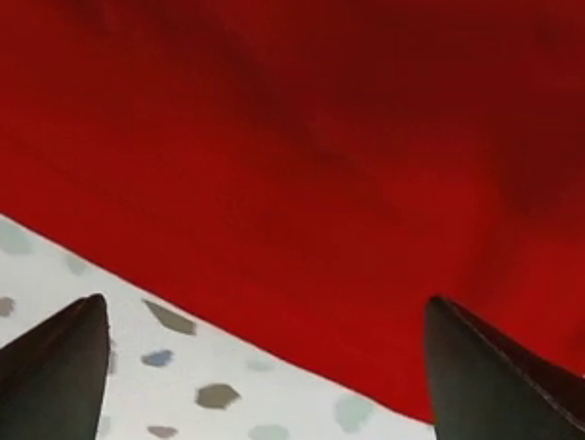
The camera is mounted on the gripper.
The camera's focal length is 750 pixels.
### I'd like the distance from the camera to the point at [239, 183]. Give it in cm. Number only.
18.0

### Can you tell me whether the point at [342, 229] or the point at [576, 120] is closer to the camera?
point at [576, 120]

### Check if the point at [572, 111] is closer to camera than the point at [307, 284].
Yes

### Roughly how far is the point at [307, 284] from the point at [513, 233] in the actual scene? Give it in cm. Number only.
5.4

### How far off is the point at [513, 233] from whoever took this picture? Give it in cm. Number only.
18.2

